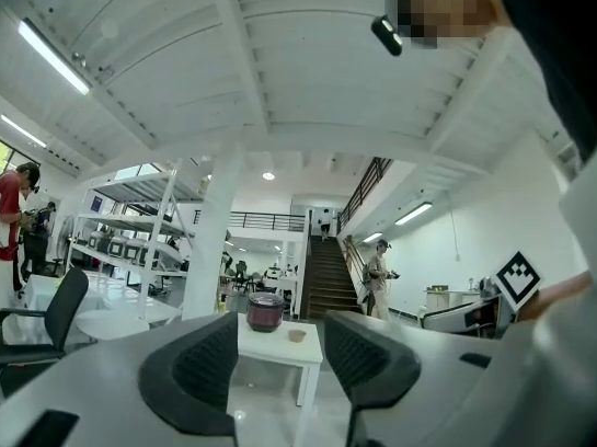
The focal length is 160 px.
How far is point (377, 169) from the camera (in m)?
3.331
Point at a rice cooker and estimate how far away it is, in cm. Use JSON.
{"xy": [265, 312], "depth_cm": 94.4}
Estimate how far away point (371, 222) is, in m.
4.142
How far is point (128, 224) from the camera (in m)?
1.442
